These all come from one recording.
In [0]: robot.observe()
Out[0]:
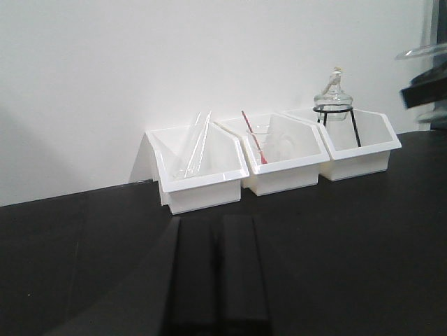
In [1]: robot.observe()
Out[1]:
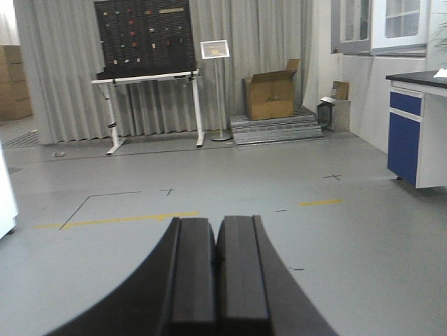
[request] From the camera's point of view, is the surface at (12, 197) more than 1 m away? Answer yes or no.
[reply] Yes
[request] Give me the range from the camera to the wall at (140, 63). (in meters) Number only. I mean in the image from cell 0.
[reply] 0.720
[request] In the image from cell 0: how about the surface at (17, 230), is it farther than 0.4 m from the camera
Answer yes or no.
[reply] Yes
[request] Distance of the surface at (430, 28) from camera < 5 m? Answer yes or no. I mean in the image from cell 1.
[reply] Yes
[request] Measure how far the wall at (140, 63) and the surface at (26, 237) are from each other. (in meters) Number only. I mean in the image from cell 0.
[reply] 0.390
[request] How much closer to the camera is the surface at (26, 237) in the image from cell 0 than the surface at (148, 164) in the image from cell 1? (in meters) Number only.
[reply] 2.864
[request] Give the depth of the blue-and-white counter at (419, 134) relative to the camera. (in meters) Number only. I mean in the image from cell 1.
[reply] 2.079
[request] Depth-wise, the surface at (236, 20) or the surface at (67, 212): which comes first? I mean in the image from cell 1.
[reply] surface at (67, 212)
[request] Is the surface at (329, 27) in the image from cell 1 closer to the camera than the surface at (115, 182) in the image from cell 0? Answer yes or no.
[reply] No
